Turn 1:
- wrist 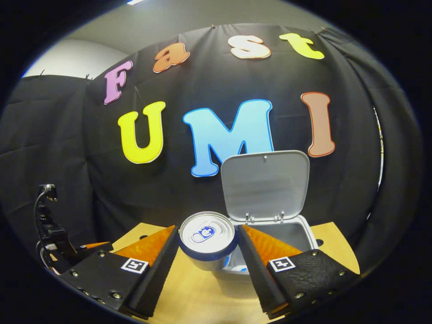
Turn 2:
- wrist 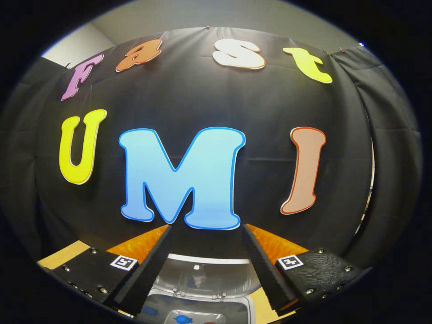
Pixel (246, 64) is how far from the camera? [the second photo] 36.2 centimetres
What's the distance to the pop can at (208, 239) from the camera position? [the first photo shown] 12.1 centimetres
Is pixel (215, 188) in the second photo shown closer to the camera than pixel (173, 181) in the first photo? Yep
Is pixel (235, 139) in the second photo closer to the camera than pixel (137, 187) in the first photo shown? Yep
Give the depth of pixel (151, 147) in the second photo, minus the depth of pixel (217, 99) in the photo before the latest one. -16.8 centimetres
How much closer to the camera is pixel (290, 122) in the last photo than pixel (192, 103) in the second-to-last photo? 16.7 centimetres
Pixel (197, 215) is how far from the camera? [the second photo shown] 32.6 centimetres
